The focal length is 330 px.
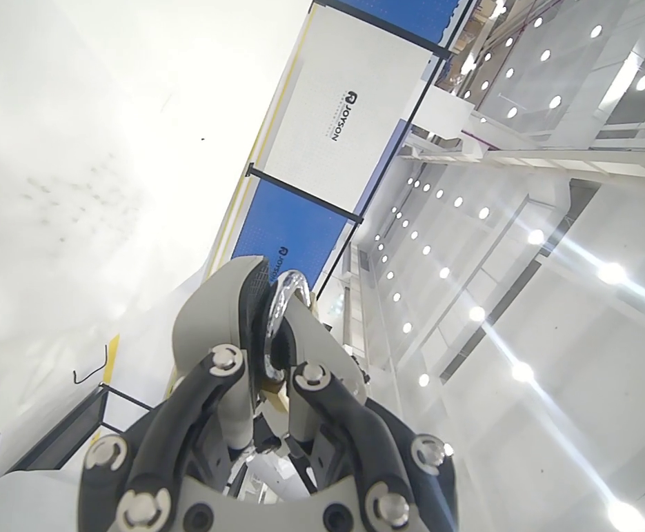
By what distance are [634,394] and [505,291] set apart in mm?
3319

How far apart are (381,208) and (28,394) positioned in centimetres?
1185.1

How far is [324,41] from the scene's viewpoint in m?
2.82

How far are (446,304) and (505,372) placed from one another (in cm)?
227.0

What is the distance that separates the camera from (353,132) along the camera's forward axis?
3088mm

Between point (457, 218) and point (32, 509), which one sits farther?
point (457, 218)

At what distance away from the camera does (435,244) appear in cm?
1077.1

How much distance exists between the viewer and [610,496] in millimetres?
5847

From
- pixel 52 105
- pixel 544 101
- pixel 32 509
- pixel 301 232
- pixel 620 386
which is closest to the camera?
pixel 52 105

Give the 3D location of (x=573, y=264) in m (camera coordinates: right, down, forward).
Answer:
(5.804, -0.022, 8.258)

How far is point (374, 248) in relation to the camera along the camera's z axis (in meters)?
12.08

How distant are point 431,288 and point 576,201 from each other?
4.01 m

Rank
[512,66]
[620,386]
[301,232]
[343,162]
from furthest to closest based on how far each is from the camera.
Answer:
1. [512,66]
2. [620,386]
3. [301,232]
4. [343,162]

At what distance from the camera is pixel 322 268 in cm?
365.3

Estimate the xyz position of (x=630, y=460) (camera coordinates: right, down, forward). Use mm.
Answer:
(5497, 3424, 5848)

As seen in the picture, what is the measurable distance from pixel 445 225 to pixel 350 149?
8.48 m

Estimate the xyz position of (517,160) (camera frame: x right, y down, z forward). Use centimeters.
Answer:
(515.1, -279.3, 959.6)

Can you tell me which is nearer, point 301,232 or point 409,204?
point 301,232

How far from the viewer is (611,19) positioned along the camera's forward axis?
23.844ft

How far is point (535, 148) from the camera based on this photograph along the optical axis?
9157mm

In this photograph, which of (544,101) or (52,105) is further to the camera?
(544,101)

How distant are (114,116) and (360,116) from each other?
10.109 feet

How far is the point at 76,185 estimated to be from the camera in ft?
0.70
